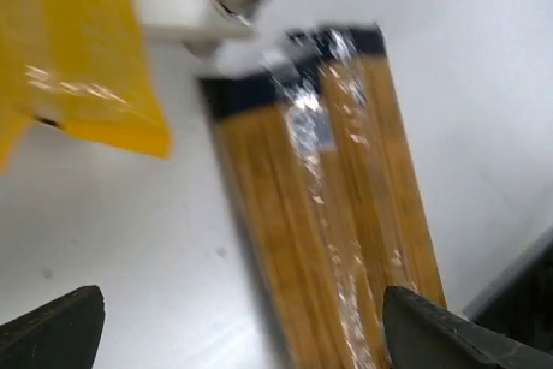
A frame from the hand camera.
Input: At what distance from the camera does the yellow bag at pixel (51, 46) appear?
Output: Around 0.194 metres.
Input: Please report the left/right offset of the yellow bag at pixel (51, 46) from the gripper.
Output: Left 0.080 metres.
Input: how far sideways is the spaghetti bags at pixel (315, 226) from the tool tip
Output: Right 0.044 metres.
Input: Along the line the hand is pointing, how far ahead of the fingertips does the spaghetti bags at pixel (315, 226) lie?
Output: Around 0.121 metres.
